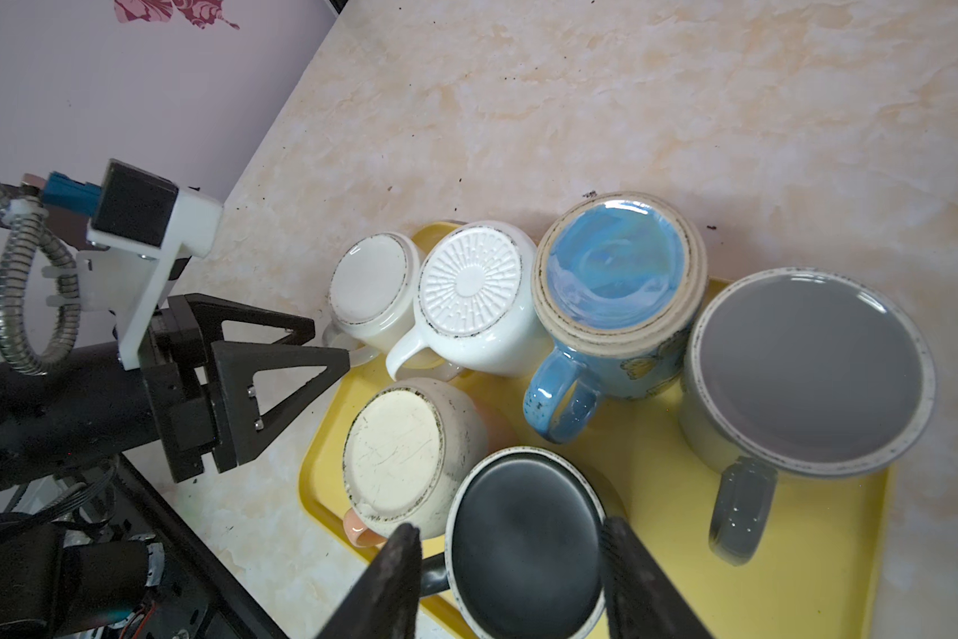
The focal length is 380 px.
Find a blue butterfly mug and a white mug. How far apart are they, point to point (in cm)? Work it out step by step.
Blue butterfly mug: at (620, 272), depth ≈ 18.2 cm
White mug: at (476, 322), depth ≈ 23.1 cm
Difference in the image plane ≈ 7.6 cm
Depth difference = 23.1 − 18.2 = 4.9 cm
Straight-line distance = √(difference in the image plane² + depth difference²) = √(7.6² + 4.9²) = 9.0 cm
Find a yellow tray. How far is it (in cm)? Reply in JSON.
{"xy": [786, 610], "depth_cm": 20.3}
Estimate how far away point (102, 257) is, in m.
0.189
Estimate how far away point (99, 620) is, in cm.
31.4
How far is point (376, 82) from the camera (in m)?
0.523
